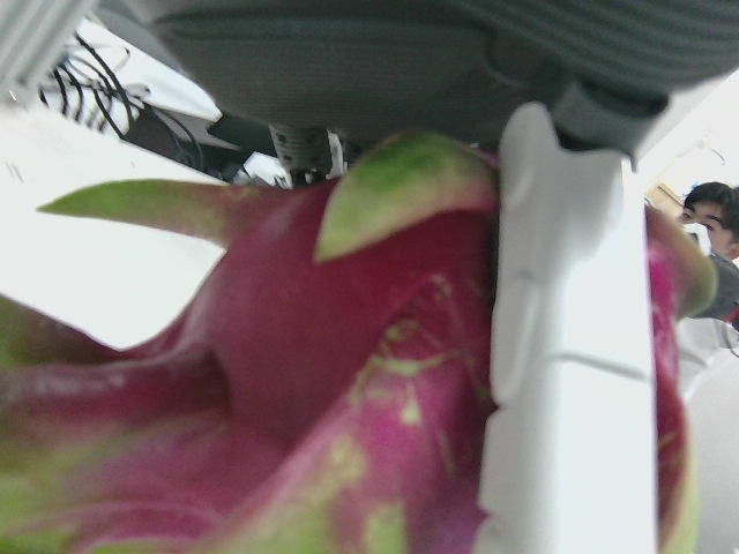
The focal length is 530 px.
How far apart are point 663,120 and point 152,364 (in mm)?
91

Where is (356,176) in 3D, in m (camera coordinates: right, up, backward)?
(-0.003, 0.016, -0.088)

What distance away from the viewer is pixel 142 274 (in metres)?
0.433

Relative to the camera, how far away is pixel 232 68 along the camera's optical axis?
8.3 cm

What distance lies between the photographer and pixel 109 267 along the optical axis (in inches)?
16.08

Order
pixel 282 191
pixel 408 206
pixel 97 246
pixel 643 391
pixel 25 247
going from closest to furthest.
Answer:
pixel 643 391 < pixel 408 206 < pixel 282 191 < pixel 25 247 < pixel 97 246

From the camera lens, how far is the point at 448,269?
0.083 meters

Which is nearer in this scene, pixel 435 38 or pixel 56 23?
pixel 435 38

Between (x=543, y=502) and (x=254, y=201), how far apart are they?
0.081m

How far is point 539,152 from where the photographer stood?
0.243 ft

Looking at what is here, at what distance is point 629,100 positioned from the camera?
6.9 centimetres

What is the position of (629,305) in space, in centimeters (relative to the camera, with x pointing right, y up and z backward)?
(3.2, -0.4, -6.7)

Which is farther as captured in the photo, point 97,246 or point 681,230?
point 97,246

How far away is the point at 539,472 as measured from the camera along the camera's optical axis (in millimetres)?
62

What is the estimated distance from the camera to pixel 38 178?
0.428 metres

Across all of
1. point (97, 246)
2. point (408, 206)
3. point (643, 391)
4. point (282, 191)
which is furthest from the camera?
point (97, 246)

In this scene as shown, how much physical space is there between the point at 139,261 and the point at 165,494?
0.390m

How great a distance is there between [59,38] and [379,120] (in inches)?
18.78

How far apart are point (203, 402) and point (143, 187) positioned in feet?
0.202

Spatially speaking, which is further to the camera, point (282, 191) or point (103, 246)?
point (103, 246)

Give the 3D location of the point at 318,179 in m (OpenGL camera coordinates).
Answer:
(-0.013, 0.024, -0.133)

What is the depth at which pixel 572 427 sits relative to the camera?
62 mm

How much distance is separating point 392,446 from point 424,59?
0.055 m
